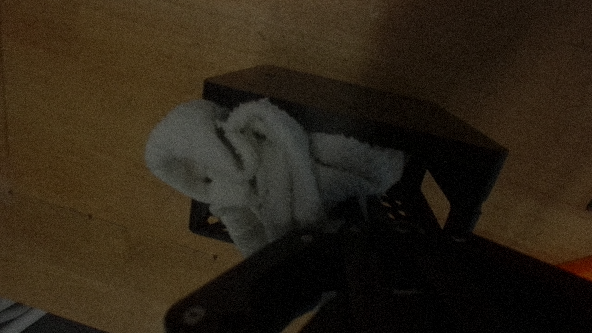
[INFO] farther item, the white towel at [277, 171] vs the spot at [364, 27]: the spot at [364, 27]
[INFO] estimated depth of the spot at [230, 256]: 34.1 cm
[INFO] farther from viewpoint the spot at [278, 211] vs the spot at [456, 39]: the spot at [456, 39]
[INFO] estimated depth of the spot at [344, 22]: 25.5 cm
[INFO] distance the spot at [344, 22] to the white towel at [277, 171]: 16.7 cm
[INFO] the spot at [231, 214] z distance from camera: 15.0 cm
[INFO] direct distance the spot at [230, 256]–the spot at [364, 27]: 24.4 cm
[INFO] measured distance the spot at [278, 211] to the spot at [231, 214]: 2.4 cm
